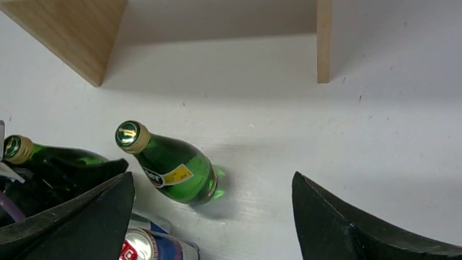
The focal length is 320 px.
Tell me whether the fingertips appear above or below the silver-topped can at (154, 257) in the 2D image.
above
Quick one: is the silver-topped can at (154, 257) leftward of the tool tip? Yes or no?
yes
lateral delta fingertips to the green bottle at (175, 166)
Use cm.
4.3 cm left
